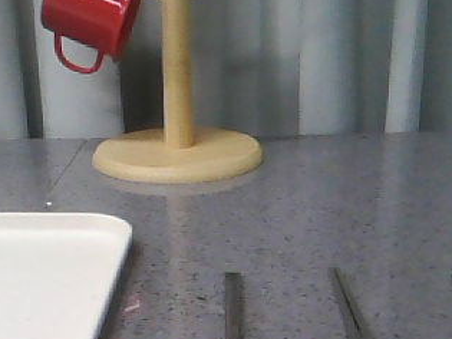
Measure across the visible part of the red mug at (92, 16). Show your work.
True size: about 7.2 cm
Endpoints: (44, 0), (131, 29)
Size in pixels = sqrt((131 - 44)^2 + (29 - 0)^2) = 92 px
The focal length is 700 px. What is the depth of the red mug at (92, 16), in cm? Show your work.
Depth = focal length * true size / size in pixels = 700 * 7.2 / 92 = 54.8 cm
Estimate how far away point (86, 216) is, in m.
0.454
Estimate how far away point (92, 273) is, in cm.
40.0
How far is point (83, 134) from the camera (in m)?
0.715
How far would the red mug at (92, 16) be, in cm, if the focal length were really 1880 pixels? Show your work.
Depth = focal length * true size / size in pixels = 1880 * 7.2 / 92 = 147.1 cm
